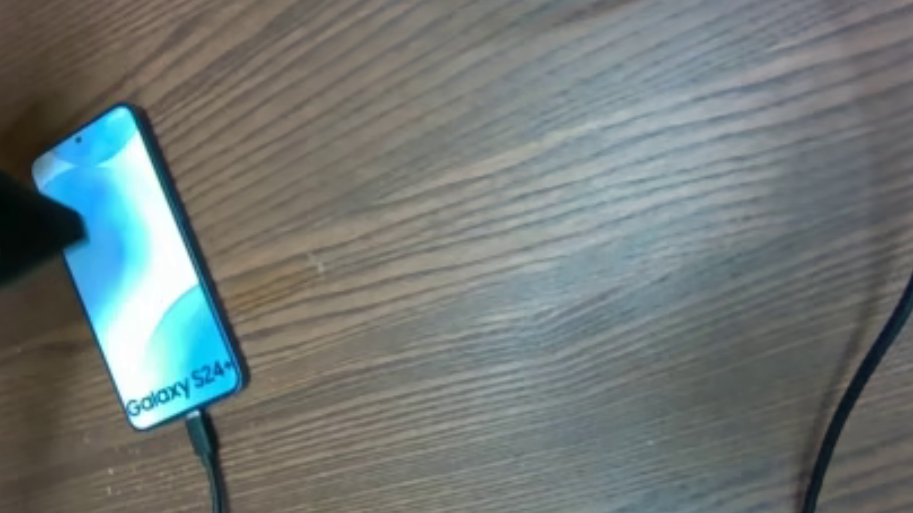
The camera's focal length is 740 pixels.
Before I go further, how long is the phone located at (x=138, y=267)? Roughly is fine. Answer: Approximately 16cm.
